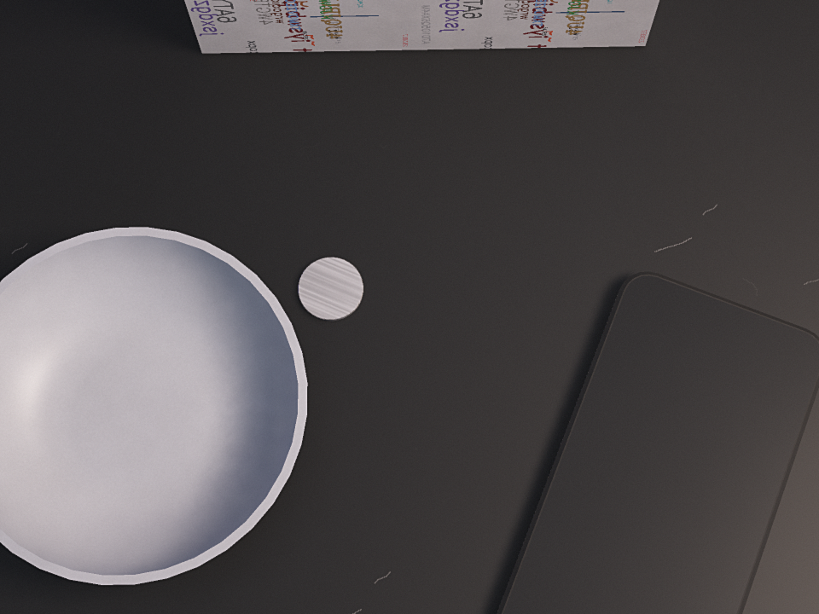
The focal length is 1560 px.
(1) For the log: distance between the coin at pixel (330, 289) and point (171, 564)? Answer in centimetres.
Solution: about 11.0 cm
(2) Work out how far the coin at pixel (330, 289) is from the camera's viewpoint. Answer in centimetres.
Solution: about 54.1 cm
(3) Need depth of the bowl at pixel (142, 405) from the camera. Answer in centimetres.
Solution: about 52.9 cm
(4) Give me the depth of point (150, 517). Answer in centimetres.
Solution: about 51.7 cm
(5) Let me know the depth of point (635, 333). Answer in centimetres.
Solution: about 52.9 cm
